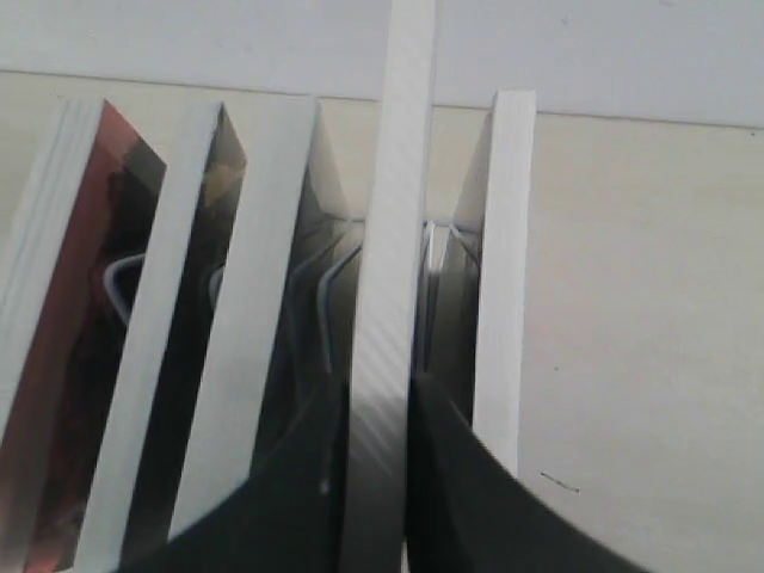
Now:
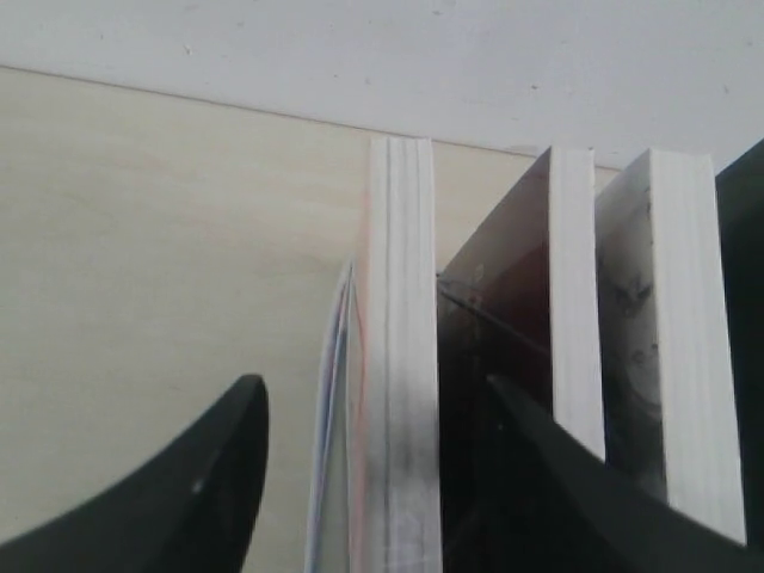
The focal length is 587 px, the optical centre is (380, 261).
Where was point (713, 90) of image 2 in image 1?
[552, 22]
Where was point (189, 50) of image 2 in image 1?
[94, 36]
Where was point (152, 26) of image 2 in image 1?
[57, 19]
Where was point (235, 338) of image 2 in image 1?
hidden
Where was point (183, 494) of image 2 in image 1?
on the gripper
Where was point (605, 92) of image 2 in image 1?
[456, 35]
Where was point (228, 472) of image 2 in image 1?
on the gripper
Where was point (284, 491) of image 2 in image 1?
hidden
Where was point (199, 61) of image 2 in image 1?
[107, 45]
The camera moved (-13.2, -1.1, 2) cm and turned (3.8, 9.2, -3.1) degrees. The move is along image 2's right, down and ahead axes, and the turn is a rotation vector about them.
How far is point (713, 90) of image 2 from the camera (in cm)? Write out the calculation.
Same point in image 1: (552, 22)
Lens distortion: small
Corrected for the turn = (552, 22) rotated by (-3.8, -9.2, 3.1) degrees = (461, 80)
Disparity in x = 461 - 713 = -252 px
Pixels from centre = 461 - 380 = 81 px
Depth = (focal length · move right - pixels from centre · move ahead) / disparity = (587 · (-13.2) - 81 · 2) / (-252) = (-7748.4 - 162) / (-252) = -7910.4 / (-252) = 31.4 cm
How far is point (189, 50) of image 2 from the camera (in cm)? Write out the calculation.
Same point in image 1: (94, 36)
Lens distortion: small
Corrected for the turn = (94, 36) rotated by (-3.8, -9.2, 3.1) degrees = (-11, 42)
Disparity in x = -11 - 189 = -200 px
Pixels from centre = -11 - 380 = -391 px
Depth = (focal length · move right - pixels from centre · move ahead) / disparity = (587 · (-13.2) - (-391) · 2) / (-200) = (-7748.4 - (-782)) / (-200) = -6966.4 / (-200) = 34.8 cm
